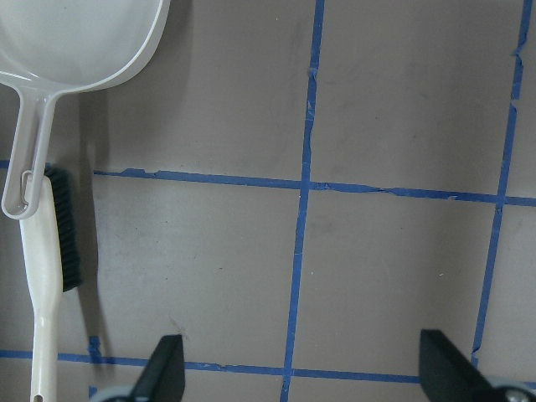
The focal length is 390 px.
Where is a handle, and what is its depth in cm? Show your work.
Location: (36, 113)
Edge pixels: (15, 218), (38, 90)
Span in pixels = √((38 - 15)² + (218 - 90)²) = 130 px
True span ≈ 12.7 cm
Distance from the camera = focal length × true span / span in pixels = 390 × 12.7 / 130 = 38.1 cm
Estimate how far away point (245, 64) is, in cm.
44.1
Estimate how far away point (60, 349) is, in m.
0.489
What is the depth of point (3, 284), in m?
0.476
